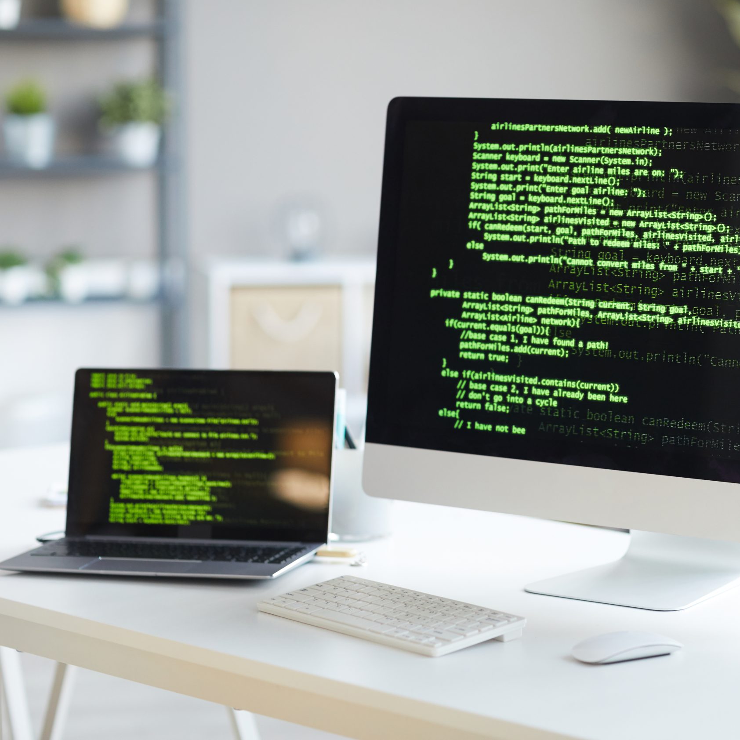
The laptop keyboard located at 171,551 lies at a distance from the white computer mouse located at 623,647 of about 55 centimeters.
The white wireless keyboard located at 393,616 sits 167 centimeters from the camera.
